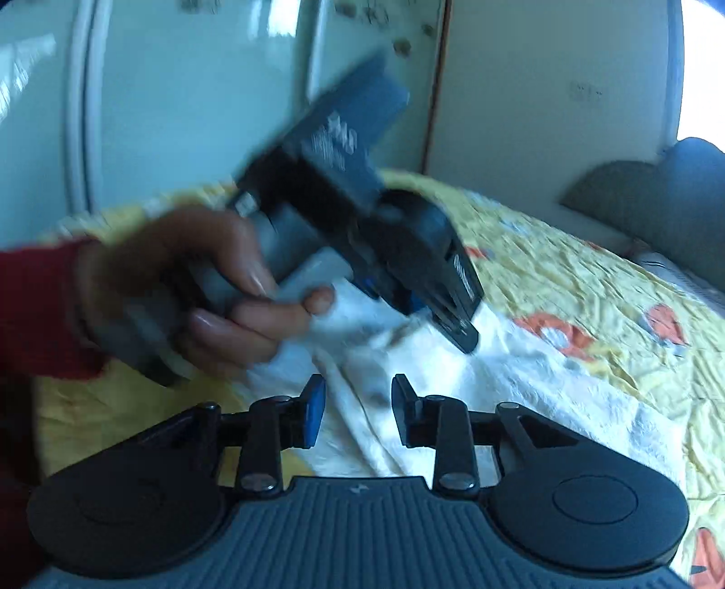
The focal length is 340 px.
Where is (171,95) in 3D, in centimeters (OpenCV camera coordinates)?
(-52.5, -58.3, 70.9)

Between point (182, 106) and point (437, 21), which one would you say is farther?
point (437, 21)

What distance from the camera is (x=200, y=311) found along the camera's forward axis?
0.131m

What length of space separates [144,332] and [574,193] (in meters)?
1.586

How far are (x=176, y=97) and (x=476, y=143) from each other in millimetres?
1347

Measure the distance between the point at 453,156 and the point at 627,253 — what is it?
3.204 feet

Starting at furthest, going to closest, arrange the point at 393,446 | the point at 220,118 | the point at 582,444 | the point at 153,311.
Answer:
the point at 220,118, the point at 393,446, the point at 153,311, the point at 582,444

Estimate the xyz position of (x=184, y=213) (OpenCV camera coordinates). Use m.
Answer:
(-0.075, -0.039, 0.129)

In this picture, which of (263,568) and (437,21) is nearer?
(263,568)

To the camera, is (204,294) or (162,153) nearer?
(204,294)

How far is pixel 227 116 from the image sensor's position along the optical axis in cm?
87.1

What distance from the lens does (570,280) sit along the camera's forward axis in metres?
0.447

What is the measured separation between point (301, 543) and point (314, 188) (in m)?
0.132

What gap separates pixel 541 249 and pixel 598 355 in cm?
31.0

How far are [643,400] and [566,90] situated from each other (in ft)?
4.899

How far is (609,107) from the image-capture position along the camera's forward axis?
0.973m

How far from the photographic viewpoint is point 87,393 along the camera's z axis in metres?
0.180

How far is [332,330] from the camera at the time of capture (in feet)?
0.853

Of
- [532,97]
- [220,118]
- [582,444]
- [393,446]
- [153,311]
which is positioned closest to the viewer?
[582,444]

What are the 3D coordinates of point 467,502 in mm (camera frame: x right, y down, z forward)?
(19, 35, 50)

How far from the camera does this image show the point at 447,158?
161.3 centimetres

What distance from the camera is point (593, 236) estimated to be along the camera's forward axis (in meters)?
1.216

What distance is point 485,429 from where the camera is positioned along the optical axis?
86 mm
